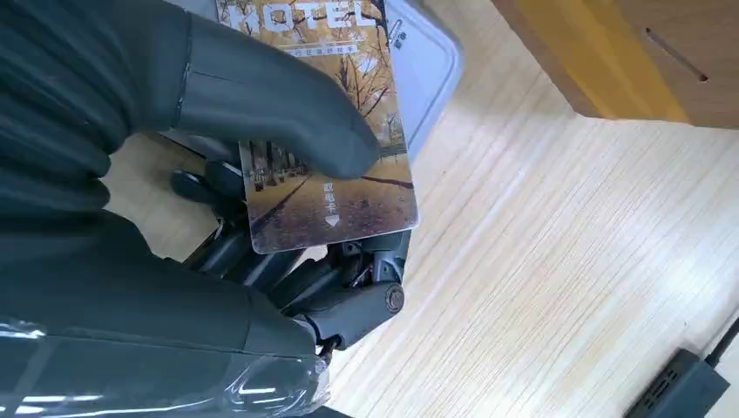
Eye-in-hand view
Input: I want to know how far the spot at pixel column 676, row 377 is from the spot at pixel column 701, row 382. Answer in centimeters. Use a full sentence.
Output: The distance of the spot at pixel column 676, row 377 from the spot at pixel column 701, row 382 is about 1.7 cm.
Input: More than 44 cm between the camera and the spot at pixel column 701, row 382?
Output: No
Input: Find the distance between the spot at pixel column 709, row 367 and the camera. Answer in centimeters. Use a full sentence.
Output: From where the picture was taken, the spot at pixel column 709, row 367 is about 26.2 cm away.
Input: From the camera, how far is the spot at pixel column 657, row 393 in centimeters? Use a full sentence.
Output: Along the camera's viewing axis, the spot at pixel column 657, row 393 is 26.0 cm out.
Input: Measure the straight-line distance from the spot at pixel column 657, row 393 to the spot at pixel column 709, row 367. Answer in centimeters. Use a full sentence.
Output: The distance of the spot at pixel column 657, row 393 from the spot at pixel column 709, row 367 is about 4.2 cm.
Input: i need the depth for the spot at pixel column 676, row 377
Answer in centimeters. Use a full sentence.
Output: From the viewpoint of this photo, the spot at pixel column 676, row 377 is 25.8 cm away.
